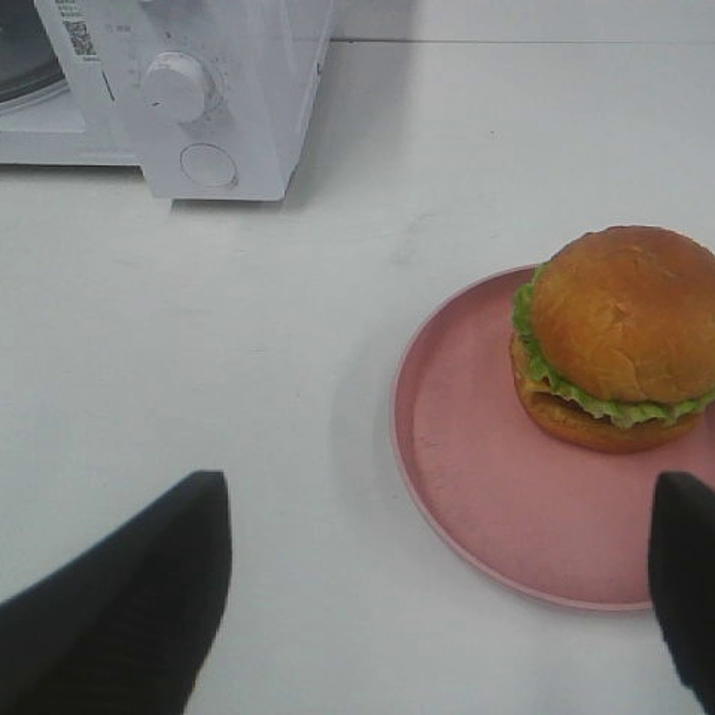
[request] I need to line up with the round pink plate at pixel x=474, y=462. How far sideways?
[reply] 2 cm to the right.
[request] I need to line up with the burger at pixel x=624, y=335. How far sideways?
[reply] 9 cm to the right.
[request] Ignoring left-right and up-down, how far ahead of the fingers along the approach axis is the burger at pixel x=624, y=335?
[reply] 21 cm.
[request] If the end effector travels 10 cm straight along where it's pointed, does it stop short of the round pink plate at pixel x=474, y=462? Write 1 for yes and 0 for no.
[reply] 1
